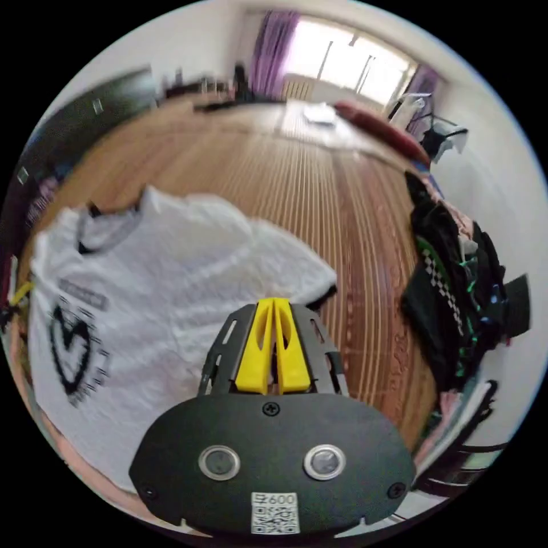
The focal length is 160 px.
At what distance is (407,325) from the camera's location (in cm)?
36.4

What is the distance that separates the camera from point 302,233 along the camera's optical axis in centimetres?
39.8

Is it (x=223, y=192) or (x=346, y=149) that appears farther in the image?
(x=346, y=149)

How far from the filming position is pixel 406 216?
1.719ft

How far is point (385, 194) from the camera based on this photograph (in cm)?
54.6

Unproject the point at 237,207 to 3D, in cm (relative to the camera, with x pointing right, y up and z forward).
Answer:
(-9.6, 19.4, 39.7)

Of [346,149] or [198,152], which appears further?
[346,149]

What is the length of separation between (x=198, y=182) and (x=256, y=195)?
0.187m

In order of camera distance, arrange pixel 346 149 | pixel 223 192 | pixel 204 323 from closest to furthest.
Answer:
pixel 204 323 → pixel 223 192 → pixel 346 149

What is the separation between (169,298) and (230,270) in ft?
0.476

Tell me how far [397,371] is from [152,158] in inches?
43.53

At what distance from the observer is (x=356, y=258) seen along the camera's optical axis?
1.324 feet

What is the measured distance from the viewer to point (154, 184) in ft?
1.267

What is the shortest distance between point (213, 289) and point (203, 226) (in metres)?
0.159

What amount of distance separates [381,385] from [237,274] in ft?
1.451

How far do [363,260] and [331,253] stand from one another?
102 mm

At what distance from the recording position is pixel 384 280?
0.398 metres

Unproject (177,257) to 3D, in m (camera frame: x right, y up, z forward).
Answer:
(-0.218, 0.053, 0.324)

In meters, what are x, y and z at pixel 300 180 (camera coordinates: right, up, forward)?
(0.087, 0.333, 0.475)

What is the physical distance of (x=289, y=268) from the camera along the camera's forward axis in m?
0.334

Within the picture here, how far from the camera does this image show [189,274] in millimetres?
322

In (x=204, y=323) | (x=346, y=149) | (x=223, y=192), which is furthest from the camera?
(x=346, y=149)

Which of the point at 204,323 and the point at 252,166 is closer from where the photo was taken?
the point at 204,323
